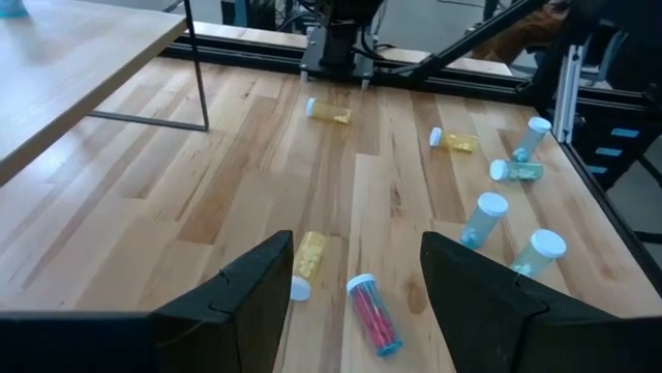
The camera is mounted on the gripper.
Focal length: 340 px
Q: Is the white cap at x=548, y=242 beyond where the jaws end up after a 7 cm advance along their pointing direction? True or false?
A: true
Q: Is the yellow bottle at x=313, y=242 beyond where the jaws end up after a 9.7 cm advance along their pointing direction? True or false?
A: true
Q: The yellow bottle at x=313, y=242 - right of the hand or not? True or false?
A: false
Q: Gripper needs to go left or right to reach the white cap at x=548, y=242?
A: right
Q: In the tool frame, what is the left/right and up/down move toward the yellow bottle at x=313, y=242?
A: 3.0 cm left, 10.9 cm down
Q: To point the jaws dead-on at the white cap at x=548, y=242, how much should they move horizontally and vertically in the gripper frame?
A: 17.5 cm right, 8.5 cm down
